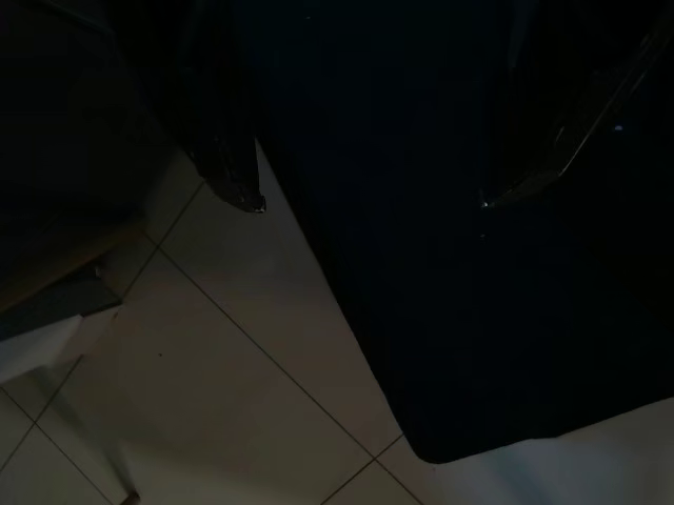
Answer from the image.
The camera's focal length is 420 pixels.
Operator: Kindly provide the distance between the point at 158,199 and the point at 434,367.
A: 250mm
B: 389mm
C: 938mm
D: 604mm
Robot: D: 604mm
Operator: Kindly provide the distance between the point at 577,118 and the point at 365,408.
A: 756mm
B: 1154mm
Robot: A: 756mm
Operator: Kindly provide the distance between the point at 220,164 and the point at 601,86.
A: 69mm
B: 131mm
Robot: A: 69mm
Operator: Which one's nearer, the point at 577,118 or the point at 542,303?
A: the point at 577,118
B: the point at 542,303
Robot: A: the point at 577,118
